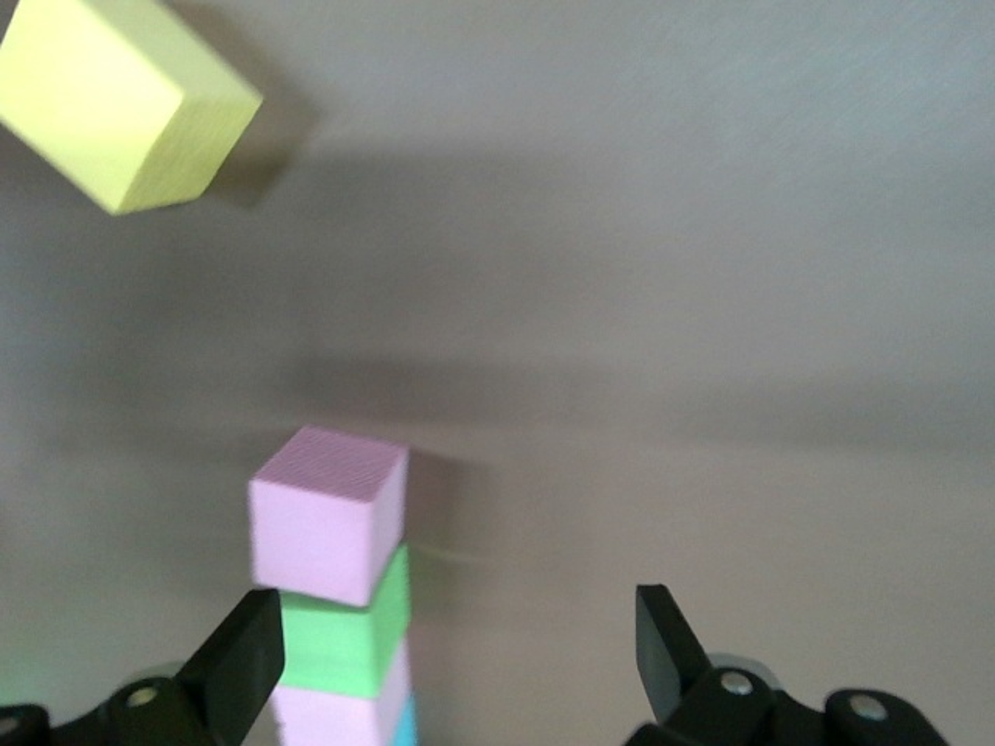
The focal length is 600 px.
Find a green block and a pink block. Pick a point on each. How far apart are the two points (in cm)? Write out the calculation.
Green block: pixel (339, 645), depth: about 29.8 cm
Pink block: pixel (327, 501), depth: about 27.4 cm
Difference in the image plane: about 7.7 cm
Depth difference = 29.8 - 27.4 = 2.4 cm
Total distance = sqrt(difference in the image plane^2 + depth difference^2) = sqrt(7.7^2 + 2.4^2) = 8.1 cm
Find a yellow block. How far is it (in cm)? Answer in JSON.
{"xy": [112, 89], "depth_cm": 21.8}
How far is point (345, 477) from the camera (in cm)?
29.3
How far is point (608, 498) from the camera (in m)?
0.327
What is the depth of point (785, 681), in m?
0.357
